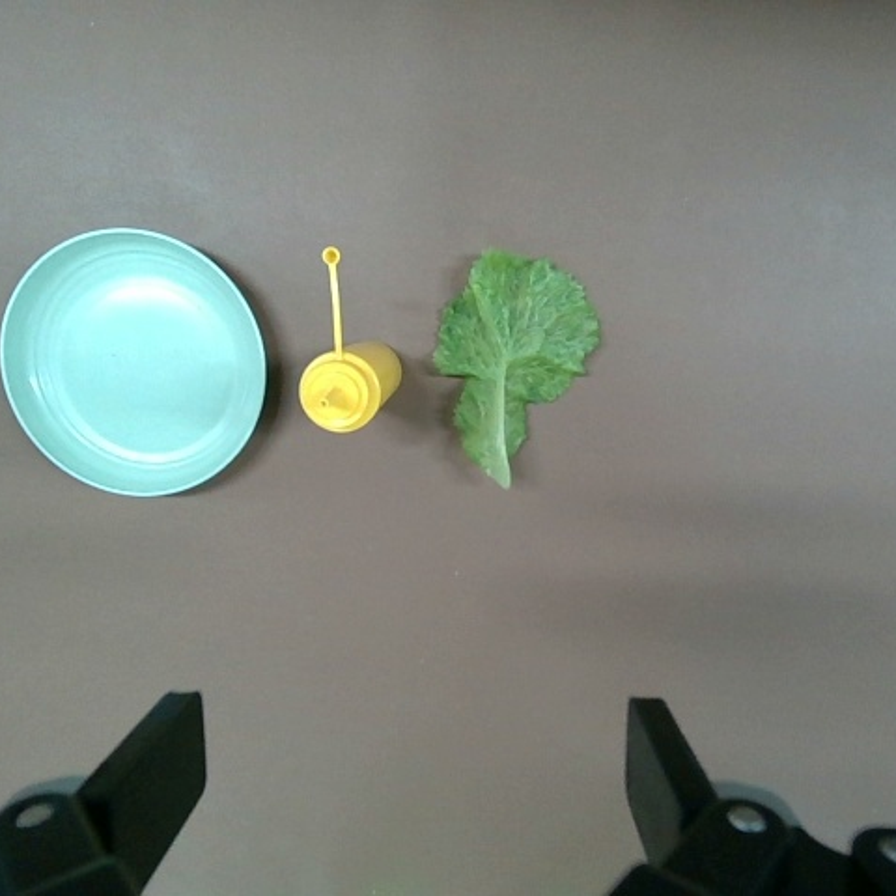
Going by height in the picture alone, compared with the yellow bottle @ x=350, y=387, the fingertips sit lower.
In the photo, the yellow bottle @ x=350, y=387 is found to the left of the gripper.
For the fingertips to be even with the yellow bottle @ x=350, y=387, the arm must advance 25.7 cm.
